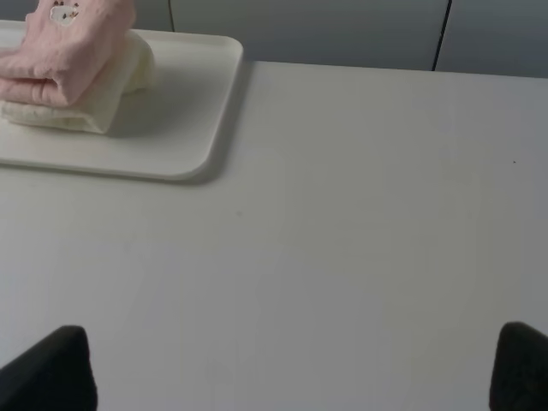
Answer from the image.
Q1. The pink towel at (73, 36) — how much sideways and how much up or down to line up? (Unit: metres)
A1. Go 0.169 meters left and 0.034 meters up.

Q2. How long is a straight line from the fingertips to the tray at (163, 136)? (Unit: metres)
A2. Looks like 0.439 meters.

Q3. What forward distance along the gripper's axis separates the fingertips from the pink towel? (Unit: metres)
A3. Still 0.393 meters.

